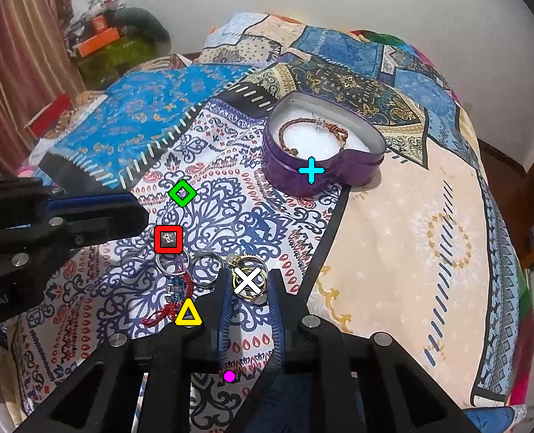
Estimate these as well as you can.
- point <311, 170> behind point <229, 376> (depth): 58 mm
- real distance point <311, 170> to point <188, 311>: 113 mm
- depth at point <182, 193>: 167 mm
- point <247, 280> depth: 125 mm
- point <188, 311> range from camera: 112 mm
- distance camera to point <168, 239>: 139 mm
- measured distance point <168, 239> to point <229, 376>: 90 mm
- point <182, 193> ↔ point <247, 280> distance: 85 mm
